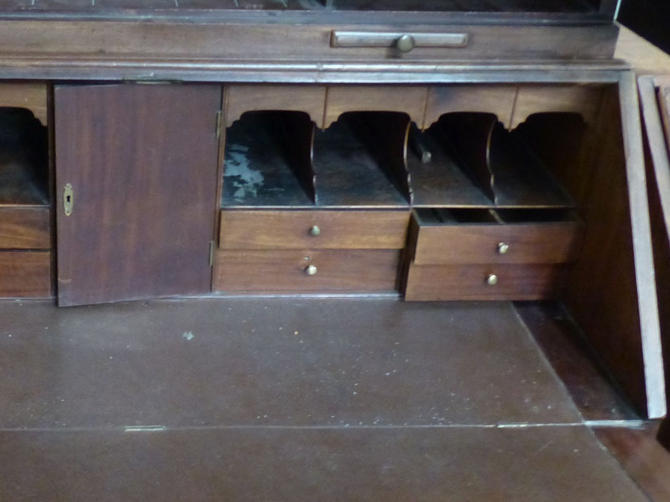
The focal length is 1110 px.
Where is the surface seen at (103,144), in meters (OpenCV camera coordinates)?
(-0.31, -0.15, 1.50)

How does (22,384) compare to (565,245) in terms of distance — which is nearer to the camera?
(22,384)

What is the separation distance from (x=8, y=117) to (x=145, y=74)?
0.38m

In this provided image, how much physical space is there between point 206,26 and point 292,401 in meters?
0.51

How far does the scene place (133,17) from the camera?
1454 millimetres

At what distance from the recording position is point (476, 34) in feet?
5.14

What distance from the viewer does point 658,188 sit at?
1.70 meters

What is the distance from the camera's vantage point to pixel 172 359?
1515mm

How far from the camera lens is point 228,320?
1.62 m

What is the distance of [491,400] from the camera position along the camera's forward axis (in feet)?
4.99

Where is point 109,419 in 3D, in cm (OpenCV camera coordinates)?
(-29, 21, 138)

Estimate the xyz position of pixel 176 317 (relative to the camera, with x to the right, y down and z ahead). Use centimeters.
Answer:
(-23, 10, 161)

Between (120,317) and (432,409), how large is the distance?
46 cm

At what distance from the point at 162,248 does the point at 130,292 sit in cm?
8

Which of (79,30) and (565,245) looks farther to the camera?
(565,245)

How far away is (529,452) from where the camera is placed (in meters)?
1.43

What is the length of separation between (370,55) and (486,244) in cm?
34

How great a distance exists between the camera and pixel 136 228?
61.6 inches

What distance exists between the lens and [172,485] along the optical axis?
128 centimetres

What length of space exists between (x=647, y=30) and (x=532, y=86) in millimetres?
182
